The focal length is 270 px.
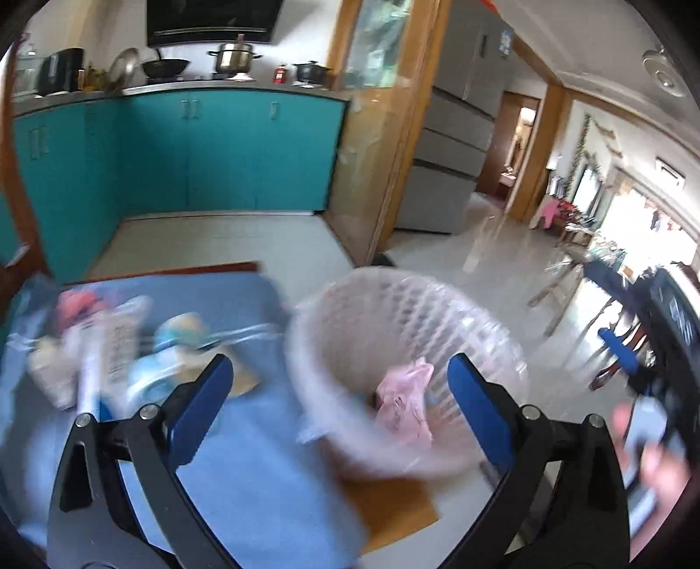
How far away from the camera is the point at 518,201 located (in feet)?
10.53

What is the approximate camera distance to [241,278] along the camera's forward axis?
0.36 metres

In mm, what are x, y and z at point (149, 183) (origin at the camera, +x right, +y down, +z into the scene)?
(-1047, -548, 1140)

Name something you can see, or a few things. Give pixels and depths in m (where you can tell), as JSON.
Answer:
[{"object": "white lattice basket", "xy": [394, 315], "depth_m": 0.404}, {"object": "blue cloth", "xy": [245, 464], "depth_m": 0.176}, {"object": "pink wrapper", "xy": [407, 403]}]

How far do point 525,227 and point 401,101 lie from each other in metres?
3.26

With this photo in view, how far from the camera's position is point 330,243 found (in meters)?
1.44

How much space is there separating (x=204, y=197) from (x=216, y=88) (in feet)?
2.04

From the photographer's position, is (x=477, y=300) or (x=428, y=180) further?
(x=428, y=180)

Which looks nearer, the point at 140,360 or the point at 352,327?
the point at 140,360

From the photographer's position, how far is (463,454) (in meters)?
0.17

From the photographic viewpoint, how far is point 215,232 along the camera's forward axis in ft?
4.24

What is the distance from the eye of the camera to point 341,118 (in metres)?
1.32

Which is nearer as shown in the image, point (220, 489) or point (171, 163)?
point (220, 489)

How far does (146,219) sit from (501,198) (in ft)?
16.73

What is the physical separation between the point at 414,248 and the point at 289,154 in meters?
0.93

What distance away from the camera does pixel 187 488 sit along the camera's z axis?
143 millimetres

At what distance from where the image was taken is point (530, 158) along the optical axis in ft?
9.33

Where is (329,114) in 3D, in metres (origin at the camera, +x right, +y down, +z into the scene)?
(-0.051, -0.932, 1.290)
